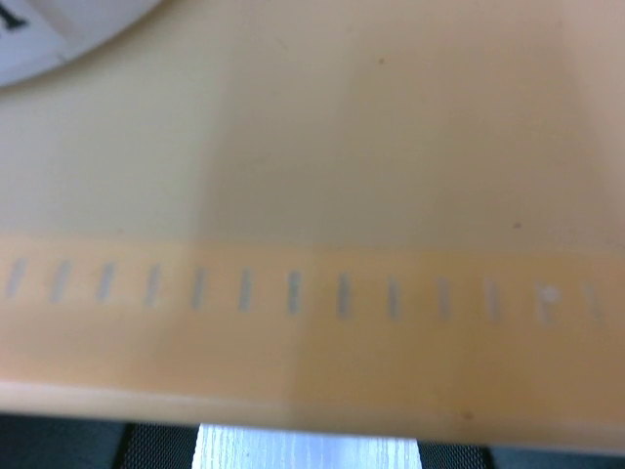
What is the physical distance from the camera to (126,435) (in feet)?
0.24

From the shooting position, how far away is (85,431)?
0.204ft

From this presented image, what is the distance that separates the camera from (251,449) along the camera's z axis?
17.1 centimetres

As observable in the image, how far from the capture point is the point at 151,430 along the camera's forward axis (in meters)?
0.09
